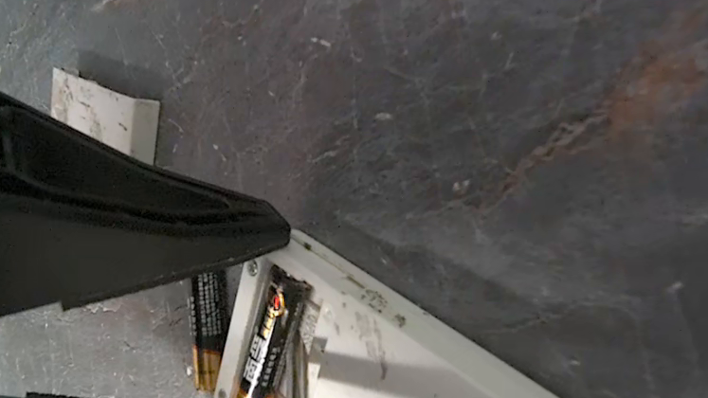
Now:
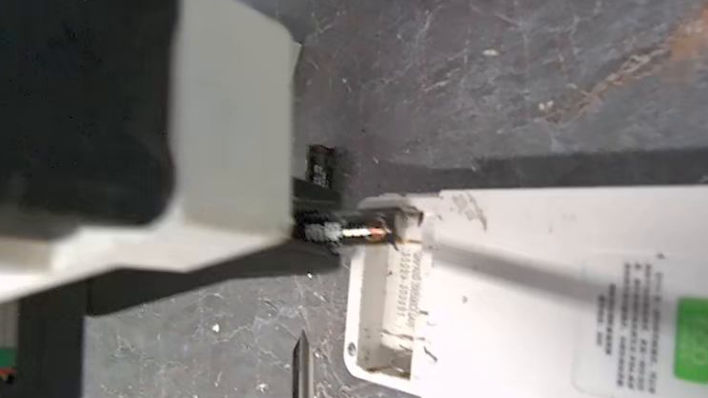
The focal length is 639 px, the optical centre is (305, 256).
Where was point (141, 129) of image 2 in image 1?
moved
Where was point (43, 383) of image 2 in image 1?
moved
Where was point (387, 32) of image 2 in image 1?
[256, 88]
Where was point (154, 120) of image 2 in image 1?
moved
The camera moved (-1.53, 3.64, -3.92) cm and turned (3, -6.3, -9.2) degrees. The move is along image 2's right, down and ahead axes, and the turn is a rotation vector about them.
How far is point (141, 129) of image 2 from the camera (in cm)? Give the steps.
In image 1: it moved, so can't triangulate
Depth by eye ~ 6.8 cm
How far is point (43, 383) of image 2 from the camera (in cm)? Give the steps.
In image 1: it moved, so can't triangulate
Depth by eye ~ 13.6 cm
